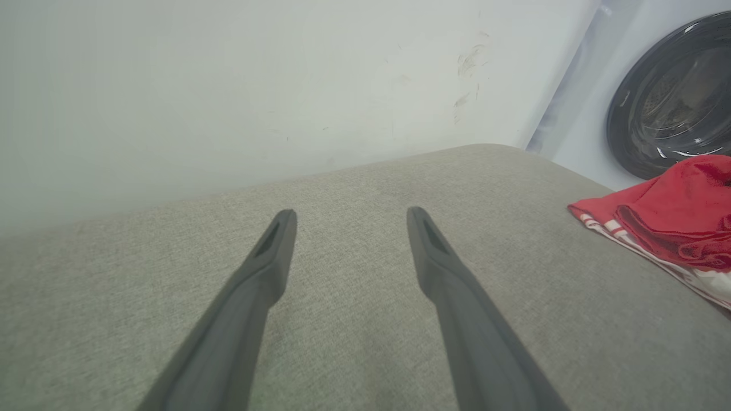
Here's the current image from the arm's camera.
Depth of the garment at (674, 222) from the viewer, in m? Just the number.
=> 0.26
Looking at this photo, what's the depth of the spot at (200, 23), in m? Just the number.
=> 0.32
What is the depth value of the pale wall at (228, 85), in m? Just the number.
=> 0.37
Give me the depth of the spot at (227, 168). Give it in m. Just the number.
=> 0.43
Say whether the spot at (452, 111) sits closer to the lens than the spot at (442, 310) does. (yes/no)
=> no
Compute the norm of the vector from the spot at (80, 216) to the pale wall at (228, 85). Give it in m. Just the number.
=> 0.25
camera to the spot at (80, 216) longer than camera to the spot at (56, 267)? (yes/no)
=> yes
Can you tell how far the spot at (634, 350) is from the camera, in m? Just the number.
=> 0.17
